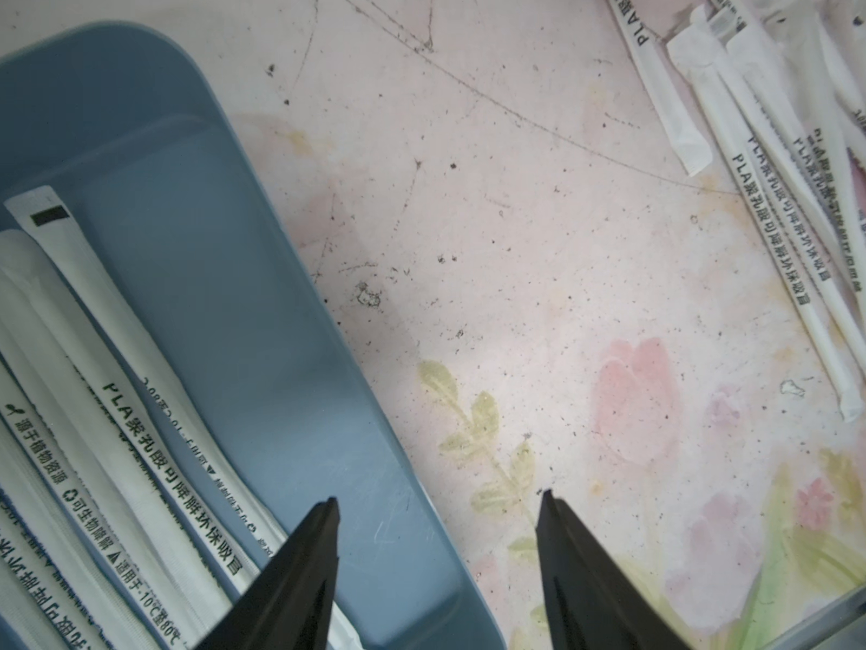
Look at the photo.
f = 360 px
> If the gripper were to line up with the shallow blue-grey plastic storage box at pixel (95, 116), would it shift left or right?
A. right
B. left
B.
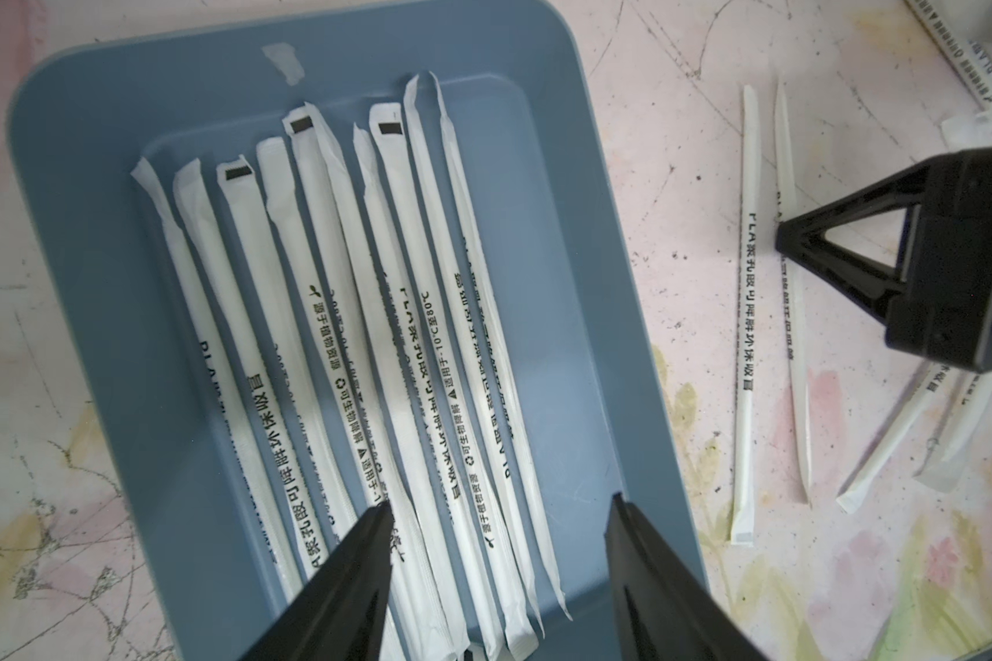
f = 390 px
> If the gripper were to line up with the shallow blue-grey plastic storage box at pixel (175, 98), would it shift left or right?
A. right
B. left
B.
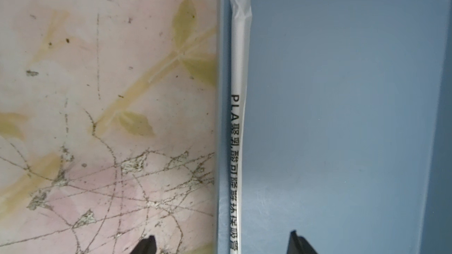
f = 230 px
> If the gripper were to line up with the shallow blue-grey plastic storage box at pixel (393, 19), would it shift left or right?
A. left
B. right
B.
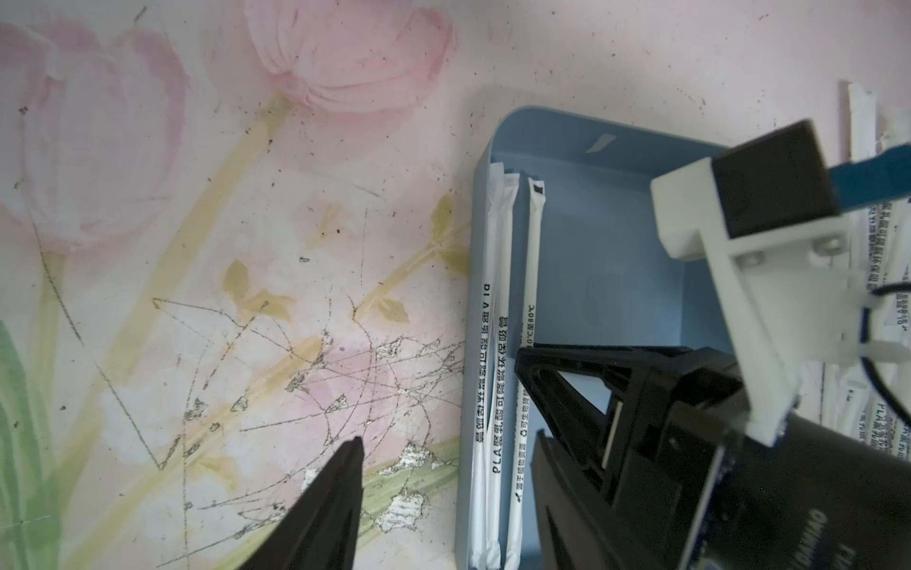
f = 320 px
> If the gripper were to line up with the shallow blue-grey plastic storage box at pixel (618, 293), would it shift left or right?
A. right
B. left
A.
